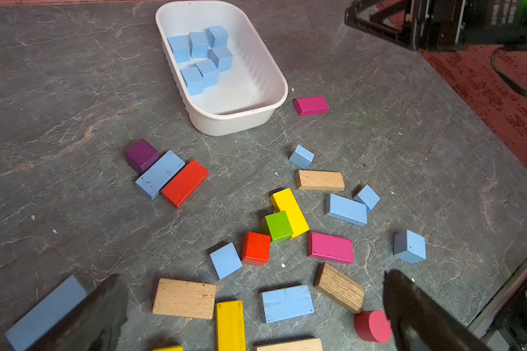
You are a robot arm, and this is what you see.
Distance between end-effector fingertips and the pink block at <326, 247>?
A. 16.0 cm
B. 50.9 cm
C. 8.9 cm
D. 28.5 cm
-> D
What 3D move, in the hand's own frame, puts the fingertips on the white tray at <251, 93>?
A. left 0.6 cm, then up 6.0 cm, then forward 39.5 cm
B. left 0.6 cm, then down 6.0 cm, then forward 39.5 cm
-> B
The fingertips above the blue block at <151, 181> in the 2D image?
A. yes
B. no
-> B
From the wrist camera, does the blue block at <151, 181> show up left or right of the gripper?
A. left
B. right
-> A
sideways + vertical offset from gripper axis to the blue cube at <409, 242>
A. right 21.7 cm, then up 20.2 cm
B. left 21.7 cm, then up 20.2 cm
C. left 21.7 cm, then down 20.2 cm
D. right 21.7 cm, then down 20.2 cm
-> D
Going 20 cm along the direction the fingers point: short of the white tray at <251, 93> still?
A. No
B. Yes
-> B
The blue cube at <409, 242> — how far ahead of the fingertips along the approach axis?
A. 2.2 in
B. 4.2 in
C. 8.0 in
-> C
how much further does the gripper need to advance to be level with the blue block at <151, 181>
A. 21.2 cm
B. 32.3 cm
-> A
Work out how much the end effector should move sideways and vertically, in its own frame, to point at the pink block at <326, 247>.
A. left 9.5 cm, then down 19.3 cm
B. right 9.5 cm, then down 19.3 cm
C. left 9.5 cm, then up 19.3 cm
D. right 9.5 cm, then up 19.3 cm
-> B
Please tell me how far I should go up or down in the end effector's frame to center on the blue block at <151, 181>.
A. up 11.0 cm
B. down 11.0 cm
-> B
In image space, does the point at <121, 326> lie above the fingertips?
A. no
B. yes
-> A
